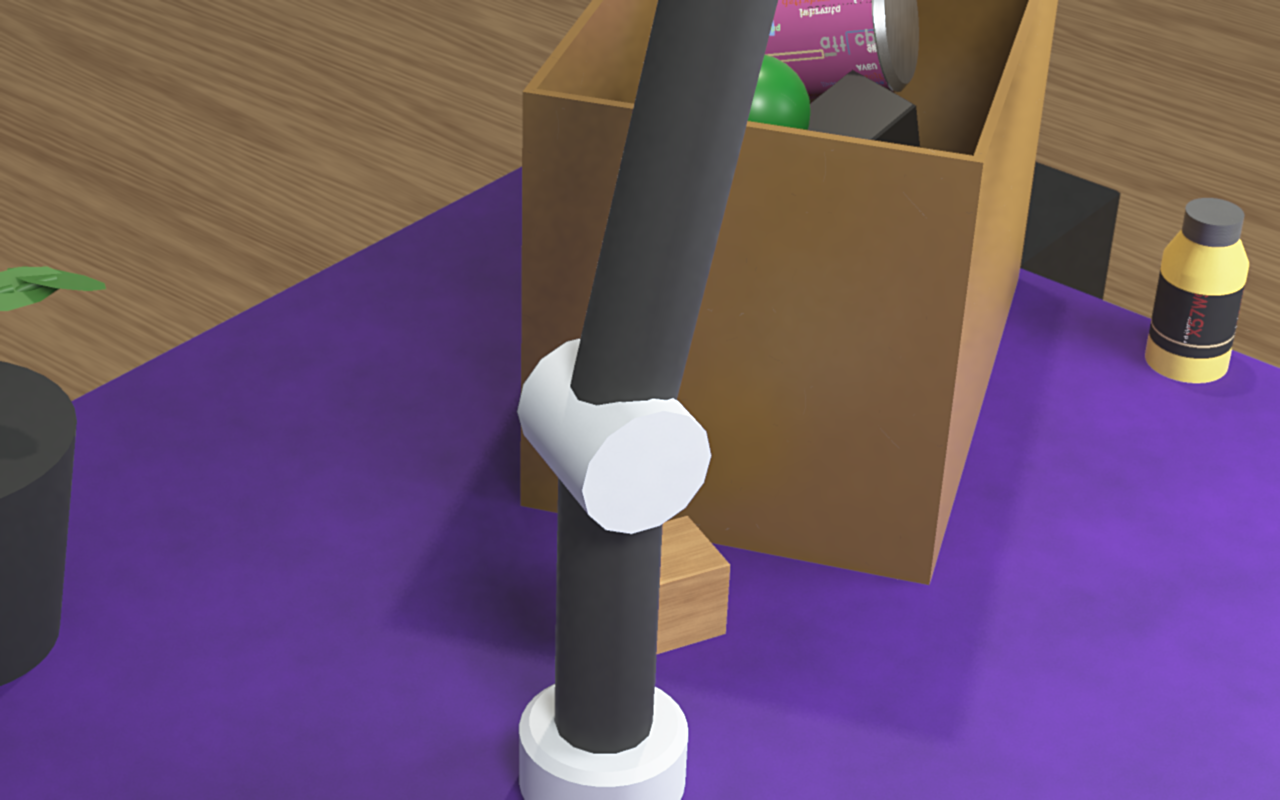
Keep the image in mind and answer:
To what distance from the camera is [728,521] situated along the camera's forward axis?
108.1 centimetres

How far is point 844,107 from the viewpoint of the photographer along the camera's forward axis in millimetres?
1133

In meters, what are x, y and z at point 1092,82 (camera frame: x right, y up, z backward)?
(0.711, 0.499, -3.611)

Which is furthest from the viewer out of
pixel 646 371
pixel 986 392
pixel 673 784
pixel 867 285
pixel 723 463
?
pixel 986 392

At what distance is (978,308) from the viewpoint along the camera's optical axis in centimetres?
106.0

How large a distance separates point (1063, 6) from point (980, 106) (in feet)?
8.864

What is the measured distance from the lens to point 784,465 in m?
1.055

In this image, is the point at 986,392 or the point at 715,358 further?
the point at 986,392

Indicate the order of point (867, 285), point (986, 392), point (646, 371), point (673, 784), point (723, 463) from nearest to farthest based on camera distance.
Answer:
1. point (646, 371)
2. point (673, 784)
3. point (867, 285)
4. point (723, 463)
5. point (986, 392)

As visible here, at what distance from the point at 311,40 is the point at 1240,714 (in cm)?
285.2

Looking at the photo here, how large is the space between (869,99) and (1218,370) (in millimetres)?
253

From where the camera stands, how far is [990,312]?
1.141 m

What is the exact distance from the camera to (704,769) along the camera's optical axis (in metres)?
0.958

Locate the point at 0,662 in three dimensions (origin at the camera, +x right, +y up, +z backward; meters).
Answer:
(-0.272, -0.112, -0.978)

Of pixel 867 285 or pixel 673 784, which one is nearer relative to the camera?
pixel 673 784

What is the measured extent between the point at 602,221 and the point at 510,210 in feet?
1.157

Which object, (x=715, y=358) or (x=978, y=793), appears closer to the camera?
(x=978, y=793)

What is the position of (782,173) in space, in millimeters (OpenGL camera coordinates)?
(61, 96, -976)

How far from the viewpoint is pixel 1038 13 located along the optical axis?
3.606 ft

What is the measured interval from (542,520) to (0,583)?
266mm

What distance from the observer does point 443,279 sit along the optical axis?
128.9 cm

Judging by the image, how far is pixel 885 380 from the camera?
1.016 metres

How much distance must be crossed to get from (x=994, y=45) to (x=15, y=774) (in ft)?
2.088
